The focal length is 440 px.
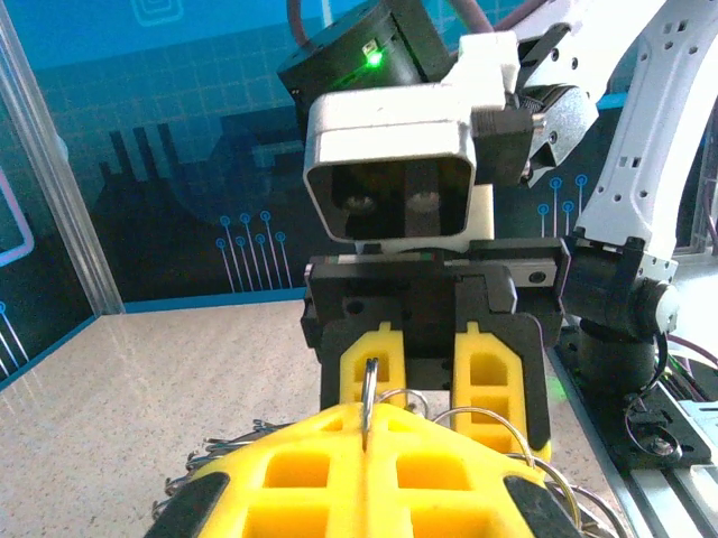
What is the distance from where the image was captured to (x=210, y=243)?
76.2cm

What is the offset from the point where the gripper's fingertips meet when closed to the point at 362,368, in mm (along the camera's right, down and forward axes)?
(0, -3, 44)

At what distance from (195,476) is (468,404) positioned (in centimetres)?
8.2

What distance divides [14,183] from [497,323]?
807 mm

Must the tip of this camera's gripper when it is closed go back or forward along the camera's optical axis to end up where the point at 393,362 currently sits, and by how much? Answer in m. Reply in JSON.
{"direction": "forward", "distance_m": 0.041}

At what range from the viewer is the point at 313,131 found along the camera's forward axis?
108 millimetres

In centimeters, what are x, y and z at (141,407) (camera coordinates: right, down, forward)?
(-25.0, 16.0, 49.9)

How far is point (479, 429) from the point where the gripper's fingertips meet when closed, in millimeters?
44

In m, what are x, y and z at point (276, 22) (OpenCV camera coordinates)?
(-0.117, -0.348, 0.614)

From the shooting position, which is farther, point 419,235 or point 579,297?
point 579,297

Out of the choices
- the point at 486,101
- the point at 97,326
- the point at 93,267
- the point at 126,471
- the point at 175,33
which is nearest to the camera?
the point at 486,101

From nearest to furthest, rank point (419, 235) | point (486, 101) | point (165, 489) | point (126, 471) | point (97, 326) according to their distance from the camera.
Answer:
point (486, 101) → point (419, 235) → point (165, 489) → point (126, 471) → point (97, 326)

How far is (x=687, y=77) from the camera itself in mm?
320

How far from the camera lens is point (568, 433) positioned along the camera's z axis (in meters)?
0.373

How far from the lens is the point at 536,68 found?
222mm

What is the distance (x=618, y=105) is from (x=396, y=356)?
0.635 m

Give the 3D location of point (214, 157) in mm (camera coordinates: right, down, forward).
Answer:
(-232, -179, 703)

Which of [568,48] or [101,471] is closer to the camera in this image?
[568,48]

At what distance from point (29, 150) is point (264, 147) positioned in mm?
381

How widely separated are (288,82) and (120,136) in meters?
0.644

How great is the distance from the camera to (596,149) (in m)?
0.623

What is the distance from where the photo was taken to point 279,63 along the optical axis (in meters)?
0.636

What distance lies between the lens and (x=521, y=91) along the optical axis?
22.0 cm

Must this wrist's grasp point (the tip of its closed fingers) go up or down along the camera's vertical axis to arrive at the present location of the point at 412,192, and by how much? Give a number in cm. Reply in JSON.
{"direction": "up", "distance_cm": 5.4}

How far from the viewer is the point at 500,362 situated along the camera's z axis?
0.426ft

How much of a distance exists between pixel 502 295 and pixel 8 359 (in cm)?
76.9
